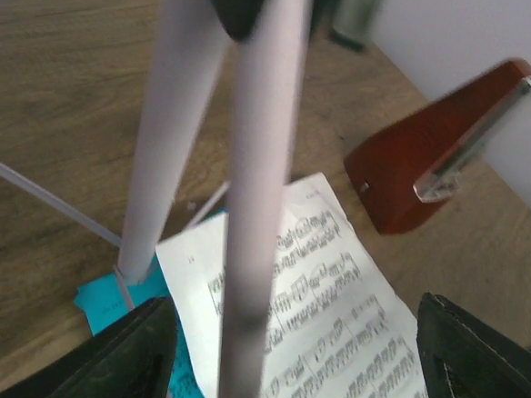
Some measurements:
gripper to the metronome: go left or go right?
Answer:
Right
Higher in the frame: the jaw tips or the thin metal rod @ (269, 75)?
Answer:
The thin metal rod @ (269, 75)
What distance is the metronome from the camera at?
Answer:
About 14.4in
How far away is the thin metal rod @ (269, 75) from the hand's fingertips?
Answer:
About 2.5in
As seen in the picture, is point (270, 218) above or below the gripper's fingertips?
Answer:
Above
